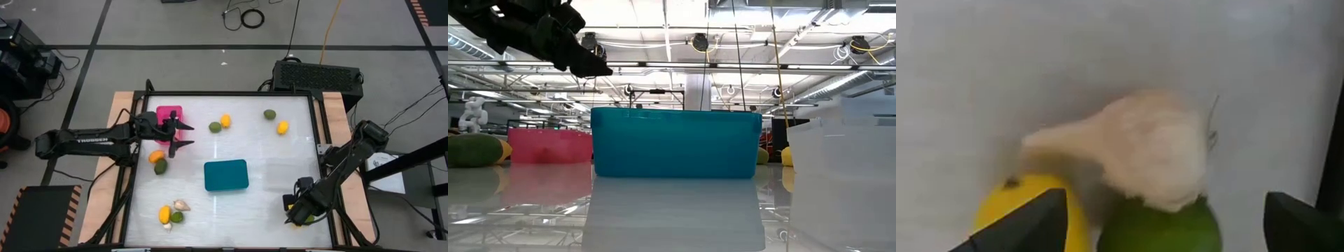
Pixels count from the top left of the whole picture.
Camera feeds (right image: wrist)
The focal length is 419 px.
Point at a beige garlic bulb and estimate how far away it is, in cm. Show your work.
Location: (1135, 146)
Opposite edges: (1106, 182), (1141, 92)
Size in the image = √((1141 − 1106)² + (182 − 92)²) = 97 px
Real size ≈ 3.7 cm
Depth = focal length × real size ÷ size in the image = 419 × 3.7 ÷ 97 = 16.0 cm
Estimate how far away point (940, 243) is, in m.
0.187
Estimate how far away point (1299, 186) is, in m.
0.215
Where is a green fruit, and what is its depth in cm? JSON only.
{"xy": [1158, 250], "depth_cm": 16.0}
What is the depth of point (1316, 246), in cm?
8.3
